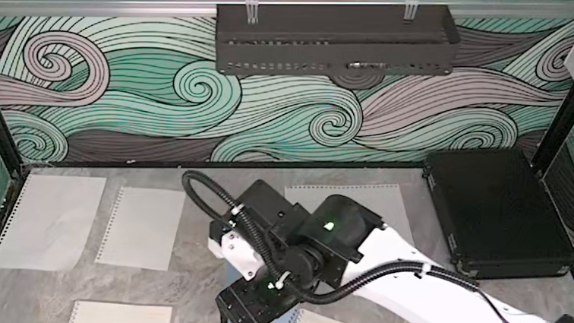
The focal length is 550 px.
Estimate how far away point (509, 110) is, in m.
1.175
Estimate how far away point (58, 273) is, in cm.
105.2
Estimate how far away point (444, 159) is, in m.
1.253
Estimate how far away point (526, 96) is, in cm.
115.3
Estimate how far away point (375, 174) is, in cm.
121.3
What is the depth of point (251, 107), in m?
1.163
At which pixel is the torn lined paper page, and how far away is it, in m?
(50, 223), 1.128 m
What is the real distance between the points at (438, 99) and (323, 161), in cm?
28.2
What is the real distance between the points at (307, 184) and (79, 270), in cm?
50.5
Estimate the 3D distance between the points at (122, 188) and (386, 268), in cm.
81.0
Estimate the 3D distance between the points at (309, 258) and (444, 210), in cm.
66.4
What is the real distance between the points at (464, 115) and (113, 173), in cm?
77.3
